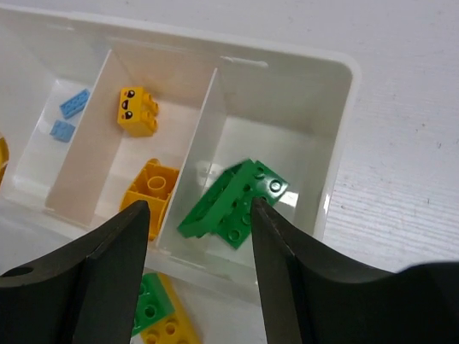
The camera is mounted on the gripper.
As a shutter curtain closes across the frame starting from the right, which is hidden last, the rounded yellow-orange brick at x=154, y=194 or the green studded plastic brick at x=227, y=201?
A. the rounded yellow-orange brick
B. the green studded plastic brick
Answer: A. the rounded yellow-orange brick
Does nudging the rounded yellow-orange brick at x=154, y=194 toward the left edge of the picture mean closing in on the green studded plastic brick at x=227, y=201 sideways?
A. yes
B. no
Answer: B. no
